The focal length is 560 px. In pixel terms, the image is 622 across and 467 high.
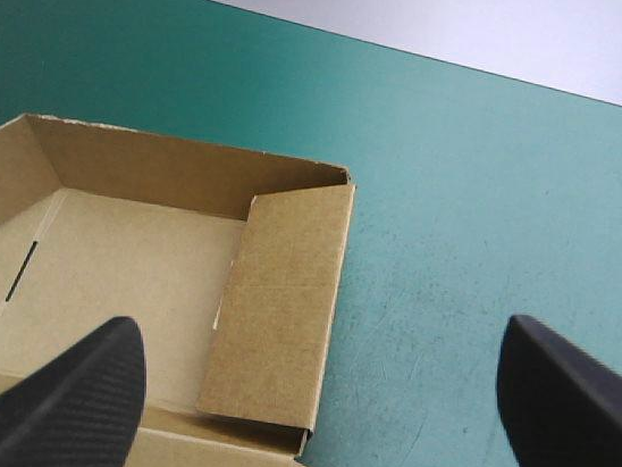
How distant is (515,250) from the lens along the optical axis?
52.4cm

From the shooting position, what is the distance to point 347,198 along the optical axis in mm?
426

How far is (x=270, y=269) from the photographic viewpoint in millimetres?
431

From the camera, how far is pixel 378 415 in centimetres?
45.7

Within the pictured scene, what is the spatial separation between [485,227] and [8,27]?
0.580 m

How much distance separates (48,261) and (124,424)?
0.445 m

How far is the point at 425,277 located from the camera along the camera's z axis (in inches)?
20.13

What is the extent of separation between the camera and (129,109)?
1.957 feet

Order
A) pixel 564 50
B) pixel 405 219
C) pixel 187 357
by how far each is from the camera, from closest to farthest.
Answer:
pixel 187 357 < pixel 405 219 < pixel 564 50

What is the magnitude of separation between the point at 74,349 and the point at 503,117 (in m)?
0.570

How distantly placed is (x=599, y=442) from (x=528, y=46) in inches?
49.10

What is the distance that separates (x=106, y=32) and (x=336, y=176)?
1.207ft

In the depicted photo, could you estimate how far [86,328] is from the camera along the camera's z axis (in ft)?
1.585

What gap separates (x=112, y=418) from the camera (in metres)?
0.107

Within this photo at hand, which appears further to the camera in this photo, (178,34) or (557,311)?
(178,34)

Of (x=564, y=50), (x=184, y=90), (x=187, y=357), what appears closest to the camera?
(x=187, y=357)

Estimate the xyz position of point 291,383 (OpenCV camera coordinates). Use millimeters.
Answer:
(-13, 95, 362)

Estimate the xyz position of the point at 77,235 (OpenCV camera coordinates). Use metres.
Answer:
(-0.216, 0.002, 0.524)

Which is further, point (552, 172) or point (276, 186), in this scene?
point (552, 172)

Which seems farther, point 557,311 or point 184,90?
point 184,90

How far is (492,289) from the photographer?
507 mm

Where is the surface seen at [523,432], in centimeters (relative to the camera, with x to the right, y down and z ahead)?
(4.1, 3.8, 11.1)

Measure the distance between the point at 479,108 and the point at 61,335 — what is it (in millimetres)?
465
